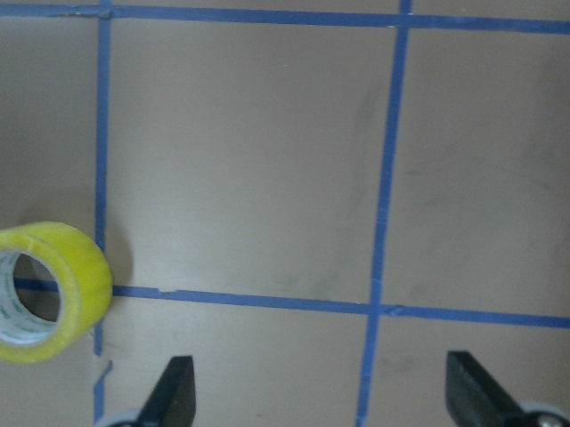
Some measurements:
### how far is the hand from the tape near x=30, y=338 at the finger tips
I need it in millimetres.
303 millimetres, roughly.

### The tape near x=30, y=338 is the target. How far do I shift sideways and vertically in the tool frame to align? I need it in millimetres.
Shift 231 millimetres left and 70 millimetres down.

